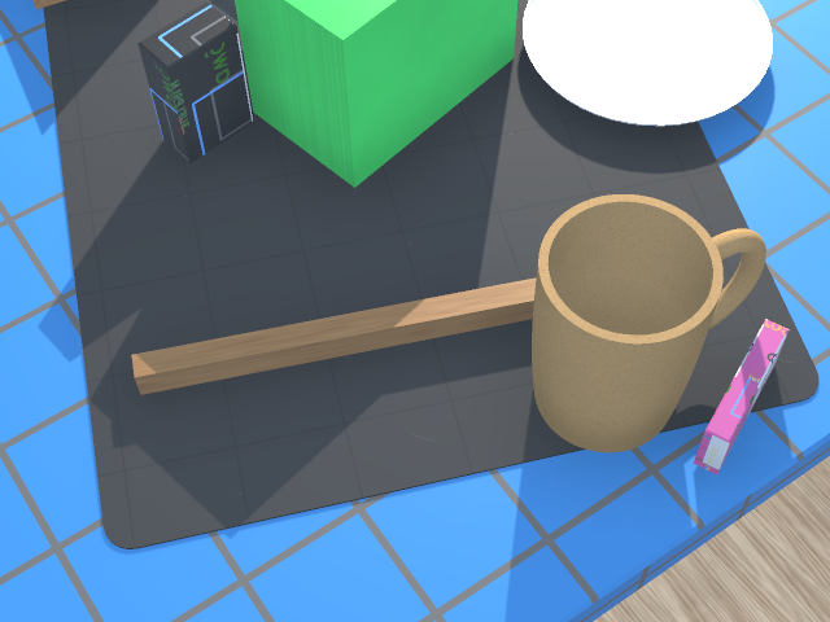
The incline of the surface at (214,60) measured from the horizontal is 90 degrees.
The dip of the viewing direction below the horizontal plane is 56 degrees.
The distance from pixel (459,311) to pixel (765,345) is 5.3 inches.
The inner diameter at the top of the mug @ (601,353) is 2.5 inches.
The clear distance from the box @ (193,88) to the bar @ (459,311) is 4.6 inches.
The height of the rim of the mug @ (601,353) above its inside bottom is 3.5 inches.
